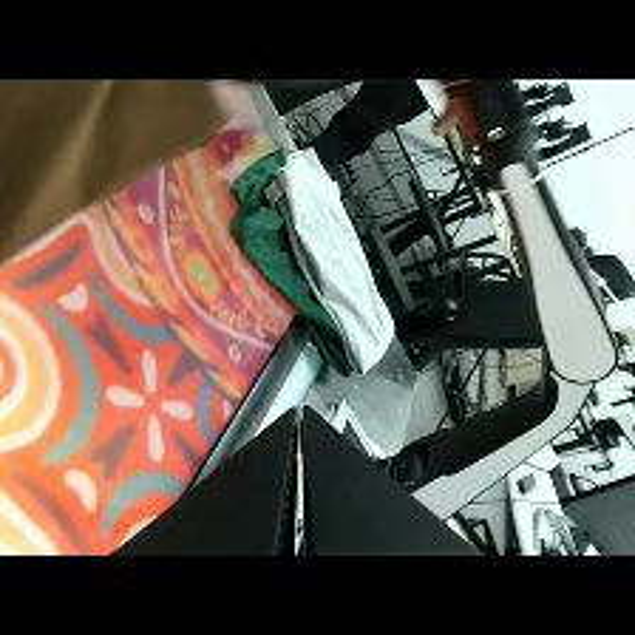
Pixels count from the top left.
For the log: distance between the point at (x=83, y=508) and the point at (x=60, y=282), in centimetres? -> My estimate is 19.9 centimetres.
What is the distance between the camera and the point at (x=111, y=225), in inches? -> Somewhere near 27.1 inches.
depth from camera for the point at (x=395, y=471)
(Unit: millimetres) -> It's roughly 798 millimetres from the lens.
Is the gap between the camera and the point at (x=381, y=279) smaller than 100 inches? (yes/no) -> Yes
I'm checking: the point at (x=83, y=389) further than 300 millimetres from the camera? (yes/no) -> Yes
